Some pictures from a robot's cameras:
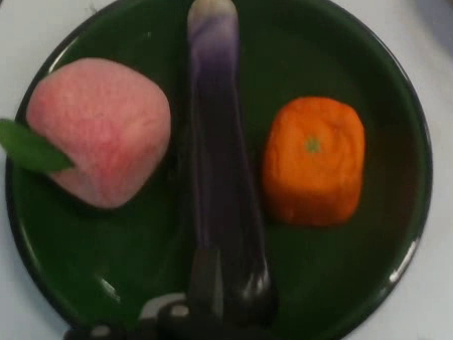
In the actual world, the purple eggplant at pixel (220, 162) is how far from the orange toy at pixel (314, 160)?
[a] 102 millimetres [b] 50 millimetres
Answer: b
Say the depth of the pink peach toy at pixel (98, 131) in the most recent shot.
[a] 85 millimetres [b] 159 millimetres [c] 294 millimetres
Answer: c
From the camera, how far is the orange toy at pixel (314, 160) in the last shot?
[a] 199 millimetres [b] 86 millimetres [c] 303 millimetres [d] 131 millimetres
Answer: c
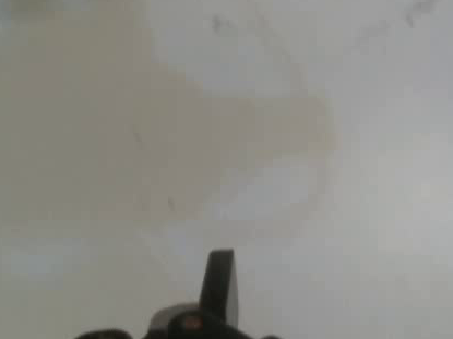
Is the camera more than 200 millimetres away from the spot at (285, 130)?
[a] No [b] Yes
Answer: b
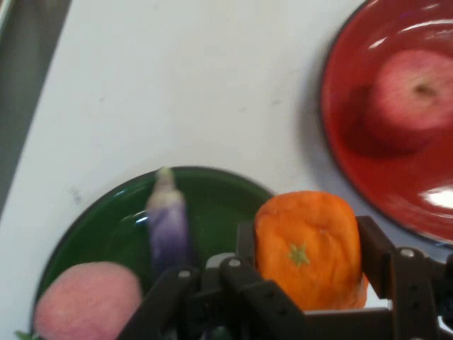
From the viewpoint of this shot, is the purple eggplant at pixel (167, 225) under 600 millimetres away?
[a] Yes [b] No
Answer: a
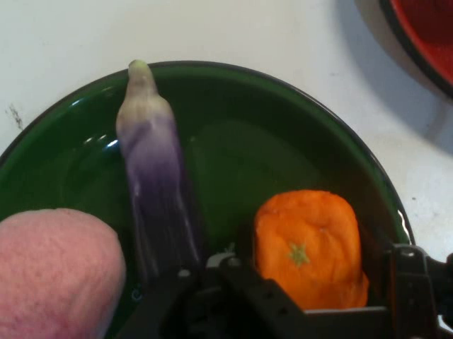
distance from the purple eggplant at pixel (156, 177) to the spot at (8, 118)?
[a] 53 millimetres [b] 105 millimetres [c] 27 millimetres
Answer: b
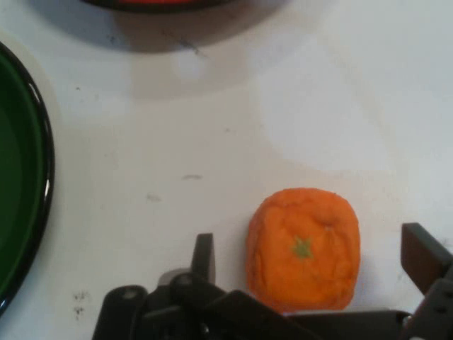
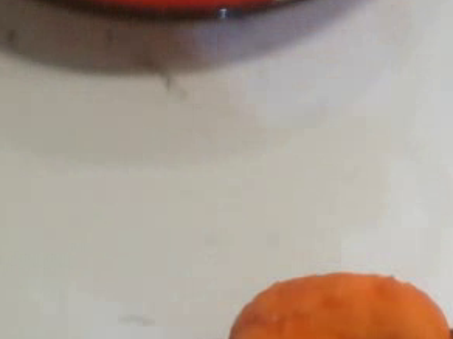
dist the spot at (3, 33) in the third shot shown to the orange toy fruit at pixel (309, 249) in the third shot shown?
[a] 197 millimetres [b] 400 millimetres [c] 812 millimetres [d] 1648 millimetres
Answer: b
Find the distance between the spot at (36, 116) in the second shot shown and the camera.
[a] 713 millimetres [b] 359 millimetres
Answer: b
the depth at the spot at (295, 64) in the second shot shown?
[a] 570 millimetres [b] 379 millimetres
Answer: b
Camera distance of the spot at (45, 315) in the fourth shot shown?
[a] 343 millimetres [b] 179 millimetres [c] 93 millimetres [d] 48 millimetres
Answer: b
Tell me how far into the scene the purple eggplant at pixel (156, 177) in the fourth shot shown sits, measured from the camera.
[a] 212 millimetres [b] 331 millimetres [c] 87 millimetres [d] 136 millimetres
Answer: a
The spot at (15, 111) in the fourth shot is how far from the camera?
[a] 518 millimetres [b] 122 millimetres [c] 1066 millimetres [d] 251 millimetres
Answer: d
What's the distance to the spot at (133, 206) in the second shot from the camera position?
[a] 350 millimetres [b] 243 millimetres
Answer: a
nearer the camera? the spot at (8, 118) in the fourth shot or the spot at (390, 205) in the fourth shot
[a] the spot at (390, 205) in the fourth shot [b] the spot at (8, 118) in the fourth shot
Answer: a
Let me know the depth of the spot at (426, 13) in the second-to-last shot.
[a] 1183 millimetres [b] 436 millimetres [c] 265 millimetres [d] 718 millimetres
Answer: c
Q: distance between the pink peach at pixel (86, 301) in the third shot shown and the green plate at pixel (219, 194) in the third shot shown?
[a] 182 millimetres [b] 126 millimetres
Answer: b
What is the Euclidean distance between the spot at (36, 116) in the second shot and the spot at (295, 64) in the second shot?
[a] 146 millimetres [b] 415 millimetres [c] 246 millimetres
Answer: a
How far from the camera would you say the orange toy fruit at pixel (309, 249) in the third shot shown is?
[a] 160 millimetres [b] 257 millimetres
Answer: a
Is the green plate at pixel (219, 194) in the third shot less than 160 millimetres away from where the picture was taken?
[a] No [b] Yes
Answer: a
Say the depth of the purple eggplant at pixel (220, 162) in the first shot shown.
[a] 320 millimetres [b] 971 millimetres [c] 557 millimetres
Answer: a
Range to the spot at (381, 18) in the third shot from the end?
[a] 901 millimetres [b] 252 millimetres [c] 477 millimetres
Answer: b
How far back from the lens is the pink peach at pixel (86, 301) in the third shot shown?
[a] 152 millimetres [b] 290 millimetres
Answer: b
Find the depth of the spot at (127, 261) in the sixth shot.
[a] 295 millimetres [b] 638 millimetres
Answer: a
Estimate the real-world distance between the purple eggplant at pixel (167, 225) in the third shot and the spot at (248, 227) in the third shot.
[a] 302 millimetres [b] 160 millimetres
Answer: b
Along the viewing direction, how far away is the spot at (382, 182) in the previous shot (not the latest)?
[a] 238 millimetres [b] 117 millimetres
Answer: a
